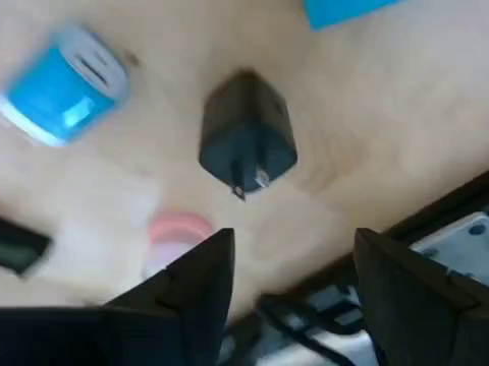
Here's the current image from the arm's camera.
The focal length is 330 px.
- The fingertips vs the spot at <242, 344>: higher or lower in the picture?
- higher
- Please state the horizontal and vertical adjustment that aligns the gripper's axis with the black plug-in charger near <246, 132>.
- 2 cm left and 3 cm up
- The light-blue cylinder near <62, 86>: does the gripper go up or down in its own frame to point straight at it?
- up
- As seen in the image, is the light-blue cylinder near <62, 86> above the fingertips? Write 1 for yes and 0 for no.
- 1
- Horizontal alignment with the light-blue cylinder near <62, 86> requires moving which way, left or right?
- left
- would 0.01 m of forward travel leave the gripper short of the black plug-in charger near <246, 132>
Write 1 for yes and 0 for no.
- 1
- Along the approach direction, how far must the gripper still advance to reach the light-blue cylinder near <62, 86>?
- 2 cm
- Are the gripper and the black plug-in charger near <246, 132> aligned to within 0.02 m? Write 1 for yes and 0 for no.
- 0
